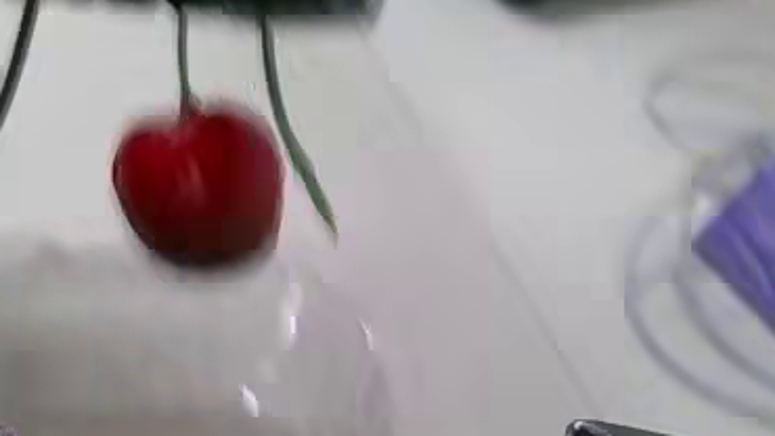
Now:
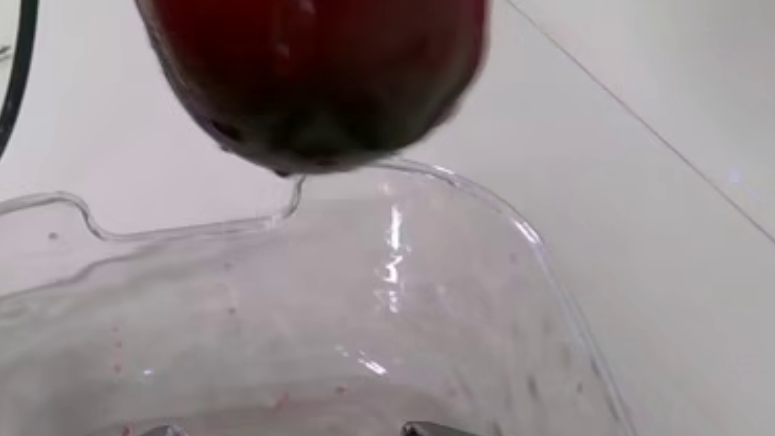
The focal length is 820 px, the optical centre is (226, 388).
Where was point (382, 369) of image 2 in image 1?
[257, 411]
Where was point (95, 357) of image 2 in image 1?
[38, 353]
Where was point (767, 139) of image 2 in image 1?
[572, 286]
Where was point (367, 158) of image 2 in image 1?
moved
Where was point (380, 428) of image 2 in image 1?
out of view
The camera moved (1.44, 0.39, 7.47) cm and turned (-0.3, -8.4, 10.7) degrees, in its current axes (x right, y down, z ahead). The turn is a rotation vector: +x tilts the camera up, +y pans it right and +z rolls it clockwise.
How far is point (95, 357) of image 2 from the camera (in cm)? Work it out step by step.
Same point in image 1: (38, 353)
Lens distortion: small
Corrected for the turn = (38, 353) rotated by (0.3, 8.4, -10.7) degrees = (157, 373)
Parallax in x = 157 - 95 = 62 px
Pixels from centre = 157 - 226 = -69 px
Depth = (focal length * move right - pixels from centre * move ahead) / parallax = (820 * 1.44 - (-69) * 7.47) / 62 = (1180.8 - (-515.43)) / 62 = 1696.23 / 62 = 27.4 cm
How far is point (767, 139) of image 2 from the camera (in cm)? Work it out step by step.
Same point in image 1: (572, 286)
Lens distortion: too large to triangulate
Depth ~ 30.7 cm
